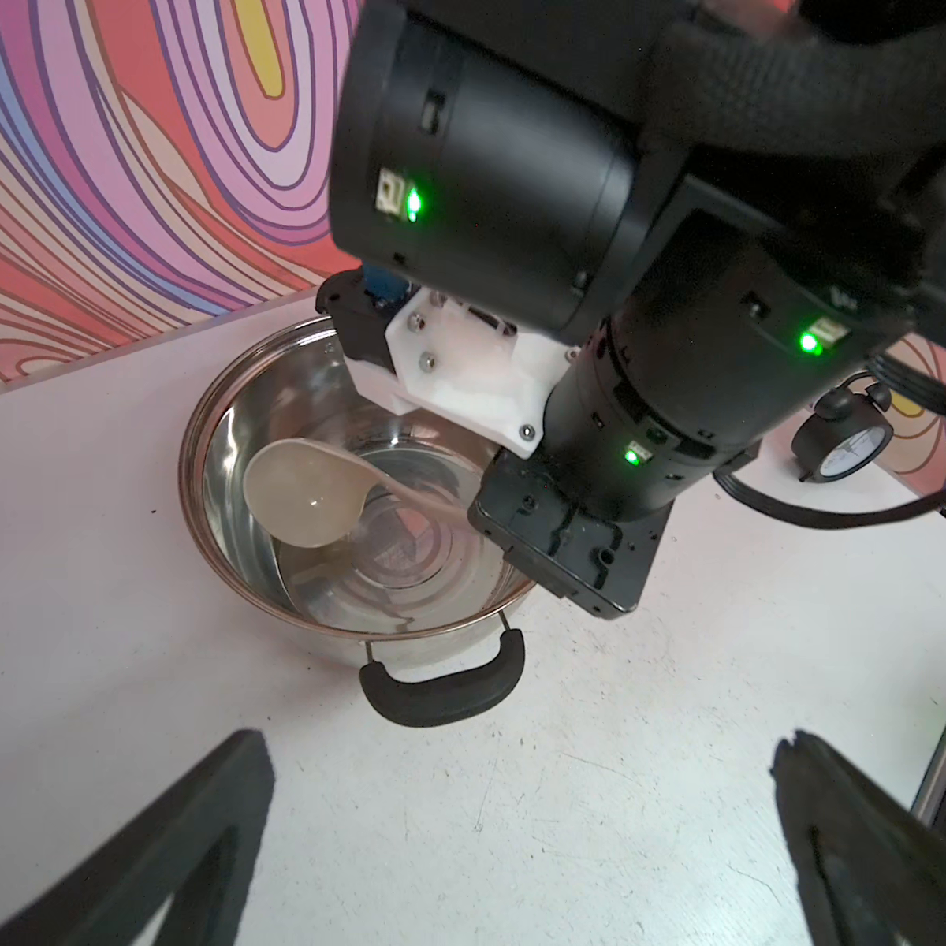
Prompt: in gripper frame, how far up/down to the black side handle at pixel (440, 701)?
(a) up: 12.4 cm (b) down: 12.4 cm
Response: (b) down: 12.4 cm

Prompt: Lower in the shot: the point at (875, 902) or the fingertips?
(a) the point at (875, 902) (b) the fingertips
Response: (a) the point at (875, 902)

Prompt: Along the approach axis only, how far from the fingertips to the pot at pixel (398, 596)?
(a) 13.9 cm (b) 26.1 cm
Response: (b) 26.1 cm

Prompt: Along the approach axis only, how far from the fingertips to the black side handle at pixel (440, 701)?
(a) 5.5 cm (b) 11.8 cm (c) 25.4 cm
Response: (b) 11.8 cm

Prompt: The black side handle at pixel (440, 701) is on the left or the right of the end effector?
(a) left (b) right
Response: (a) left

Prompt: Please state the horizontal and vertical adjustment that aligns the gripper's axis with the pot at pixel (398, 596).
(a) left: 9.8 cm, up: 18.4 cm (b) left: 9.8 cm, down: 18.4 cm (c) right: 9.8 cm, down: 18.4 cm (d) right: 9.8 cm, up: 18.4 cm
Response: (b) left: 9.8 cm, down: 18.4 cm

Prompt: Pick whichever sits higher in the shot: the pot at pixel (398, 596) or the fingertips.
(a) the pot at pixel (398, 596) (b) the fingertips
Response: (a) the pot at pixel (398, 596)

